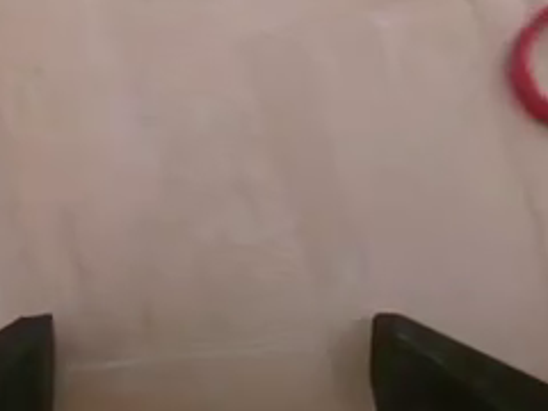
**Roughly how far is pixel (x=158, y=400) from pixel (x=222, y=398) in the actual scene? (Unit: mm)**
My estimate is 10 mm.

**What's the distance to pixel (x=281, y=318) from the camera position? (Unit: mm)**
Depth: 117 mm.

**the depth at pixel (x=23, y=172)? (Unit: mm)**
I'd estimate 116 mm.

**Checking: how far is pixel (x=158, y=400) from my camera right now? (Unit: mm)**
It's about 113 mm away.

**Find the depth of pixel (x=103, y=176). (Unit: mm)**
I'd estimate 117 mm.

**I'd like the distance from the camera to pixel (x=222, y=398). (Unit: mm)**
I'd say 114 mm.

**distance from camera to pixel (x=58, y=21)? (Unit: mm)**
It's about 120 mm away.

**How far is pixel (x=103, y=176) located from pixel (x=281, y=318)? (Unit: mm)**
roughly 36 mm

